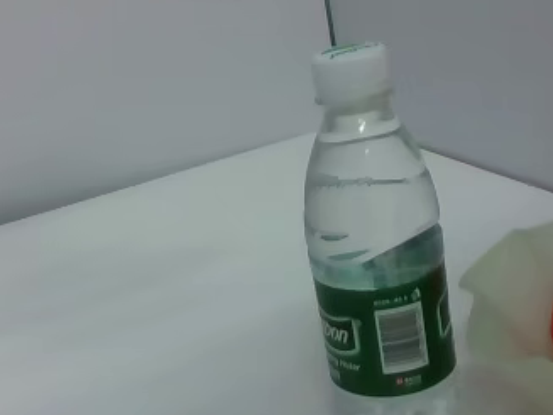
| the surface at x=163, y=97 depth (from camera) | 92.6 centimetres |
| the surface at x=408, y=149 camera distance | 43.9 centimetres |
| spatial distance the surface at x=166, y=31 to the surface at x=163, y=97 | 5.8 centimetres |
